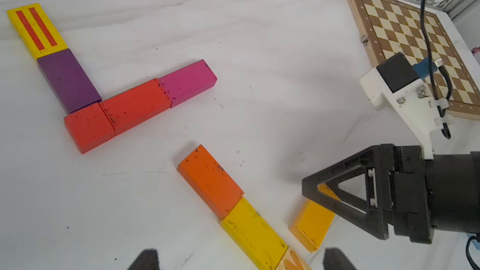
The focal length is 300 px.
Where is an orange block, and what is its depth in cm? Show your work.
Pixel: (200, 169)
Opposite edges: (188, 156), (233, 207)
Apparent span = √((233 − 188)² + (207 − 156)²) = 68 px
Real span ≈ 5.9 cm
Distance = focal length × real span ÷ apparent span = 300 × 5.9 ÷ 68 = 26.0 cm
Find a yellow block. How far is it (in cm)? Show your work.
Pixel: (244, 224)
Opposite edges: (231, 210), (278, 263)
Apparent span = √((278 − 231)² + (263 − 210)²) = 71 px
Real span ≈ 5.8 cm
Distance = focal length × real span ÷ apparent span = 300 × 5.8 ÷ 71 = 24.5 cm
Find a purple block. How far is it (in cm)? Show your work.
Pixel: (66, 76)
Opposite edges: (52, 53), (85, 106)
Apparent span = √((85 − 52)² + (106 − 53)²) = 62 px
Real span ≈ 5.8 cm
Distance = focal length × real span ÷ apparent span = 300 × 5.8 ÷ 62 = 28.1 cm
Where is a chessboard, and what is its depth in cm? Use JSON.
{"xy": [387, 18], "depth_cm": 54.9}
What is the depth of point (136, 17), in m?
0.344
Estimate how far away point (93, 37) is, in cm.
31.0
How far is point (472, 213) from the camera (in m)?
0.204
